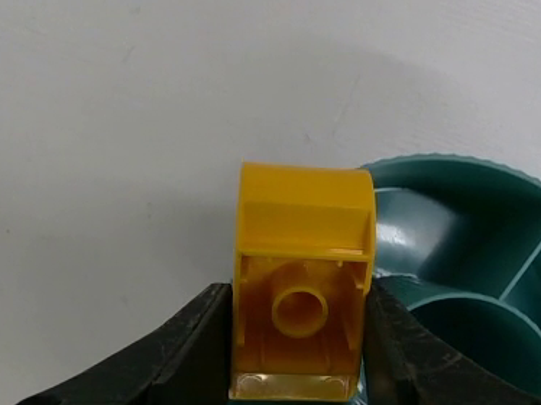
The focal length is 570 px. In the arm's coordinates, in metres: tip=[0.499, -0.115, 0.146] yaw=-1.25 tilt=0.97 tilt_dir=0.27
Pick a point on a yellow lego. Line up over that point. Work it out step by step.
Yellow lego: at (305, 219)
Going straight down, the gripper lands at: (295, 295)
Error right in the picture ≈ 0.002 m
Error up in the picture ≈ 0.018 m
Picture right, in the arm's axes = (cos(yaw), sin(yaw)) = (cos(-1.25), sin(-1.25)) = (0.315, -0.949)
Picture up, in the arm's axes = (-sin(yaw), cos(yaw)) = (0.949, 0.315)
Move = error right * picture right + error up * picture up = 0.002 * (0.315, -0.949) + 0.018 * (0.949, 0.315) = (0.018, 0.004) m
Target = tip + move = (0.499, -0.115) + (0.018, 0.004) = (0.517, -0.111) m
Distance to move = sqrt(0.018^2 + 0.004^2) = 0.018 m
Lined up before moving (within 0.02 m)? 0.018 < 0.02, so yes
